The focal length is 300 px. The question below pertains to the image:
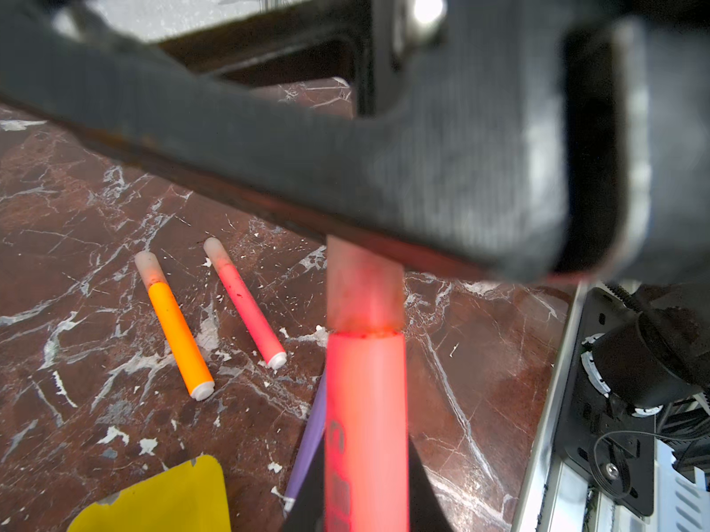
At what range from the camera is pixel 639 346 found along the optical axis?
0.742 ft

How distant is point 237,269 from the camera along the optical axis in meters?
0.290

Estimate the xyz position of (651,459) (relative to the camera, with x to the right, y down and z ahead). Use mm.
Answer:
(239, 146, 230)

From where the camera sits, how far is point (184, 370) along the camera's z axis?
0.220 meters

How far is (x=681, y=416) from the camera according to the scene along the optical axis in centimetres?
25.5

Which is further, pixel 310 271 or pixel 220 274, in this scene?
pixel 310 271

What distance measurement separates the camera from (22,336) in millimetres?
228

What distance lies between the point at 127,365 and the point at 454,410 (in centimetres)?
25.1

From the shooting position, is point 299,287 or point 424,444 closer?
point 424,444

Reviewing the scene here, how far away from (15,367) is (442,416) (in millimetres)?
307

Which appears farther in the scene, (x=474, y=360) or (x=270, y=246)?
(x=270, y=246)

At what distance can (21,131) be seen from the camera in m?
0.355

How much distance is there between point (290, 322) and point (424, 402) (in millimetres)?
128

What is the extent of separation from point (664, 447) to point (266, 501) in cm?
32.7

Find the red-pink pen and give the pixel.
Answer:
(365, 404)

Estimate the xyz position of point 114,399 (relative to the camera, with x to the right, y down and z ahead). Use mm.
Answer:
(-164, 86, 213)

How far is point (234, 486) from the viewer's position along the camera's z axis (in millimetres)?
194

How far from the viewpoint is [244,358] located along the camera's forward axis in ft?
0.792
